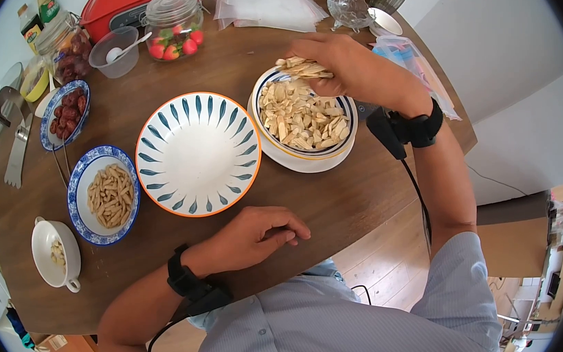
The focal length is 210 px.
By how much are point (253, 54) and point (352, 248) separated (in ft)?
3.622

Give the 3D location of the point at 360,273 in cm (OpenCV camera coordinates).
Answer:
(48.9, 60.1, 113.6)

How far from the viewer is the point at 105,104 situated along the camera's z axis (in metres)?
0.283

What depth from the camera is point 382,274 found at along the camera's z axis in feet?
3.848

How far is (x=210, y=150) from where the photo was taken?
307mm

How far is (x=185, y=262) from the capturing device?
223 mm

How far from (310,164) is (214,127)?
0.165 m

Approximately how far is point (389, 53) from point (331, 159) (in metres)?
0.299

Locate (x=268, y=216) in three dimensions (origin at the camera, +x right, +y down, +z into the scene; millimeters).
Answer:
(-16, 49, 251)

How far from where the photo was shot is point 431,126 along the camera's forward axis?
6.99 inches

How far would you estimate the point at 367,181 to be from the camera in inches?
14.86

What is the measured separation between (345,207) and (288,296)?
0.183 m

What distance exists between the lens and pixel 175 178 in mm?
283

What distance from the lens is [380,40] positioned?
37.9 cm

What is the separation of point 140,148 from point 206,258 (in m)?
0.173

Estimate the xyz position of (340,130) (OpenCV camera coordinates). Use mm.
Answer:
(97, -75, 332)

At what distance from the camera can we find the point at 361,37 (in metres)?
0.470
